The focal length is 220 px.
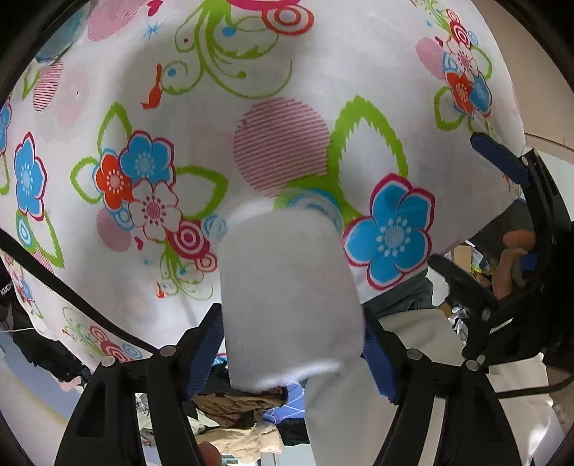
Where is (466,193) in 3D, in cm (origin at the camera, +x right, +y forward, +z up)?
(15.5, 14.2, 5.0)

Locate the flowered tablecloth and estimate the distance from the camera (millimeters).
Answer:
(215,151), 114 millimeters

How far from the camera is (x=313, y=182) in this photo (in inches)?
5.09

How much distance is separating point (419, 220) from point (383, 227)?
0.04 meters

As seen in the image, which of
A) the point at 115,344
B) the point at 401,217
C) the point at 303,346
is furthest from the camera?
the point at 115,344

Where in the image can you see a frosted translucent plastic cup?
(287, 294)

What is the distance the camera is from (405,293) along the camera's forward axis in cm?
37.3

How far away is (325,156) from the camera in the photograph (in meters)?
0.12

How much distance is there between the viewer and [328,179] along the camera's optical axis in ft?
0.42

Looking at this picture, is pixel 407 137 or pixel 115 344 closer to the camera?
pixel 407 137

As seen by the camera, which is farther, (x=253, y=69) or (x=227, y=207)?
(x=227, y=207)

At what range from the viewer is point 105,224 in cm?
12.2

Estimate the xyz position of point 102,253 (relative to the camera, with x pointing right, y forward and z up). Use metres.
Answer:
(-0.153, 0.132, -0.003)

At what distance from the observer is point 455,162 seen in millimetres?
128

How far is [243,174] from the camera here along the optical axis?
4.82 inches

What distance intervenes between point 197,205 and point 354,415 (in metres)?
0.35

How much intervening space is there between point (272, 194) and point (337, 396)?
347mm

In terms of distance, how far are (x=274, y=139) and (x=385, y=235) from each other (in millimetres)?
102

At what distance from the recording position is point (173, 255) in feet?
0.47
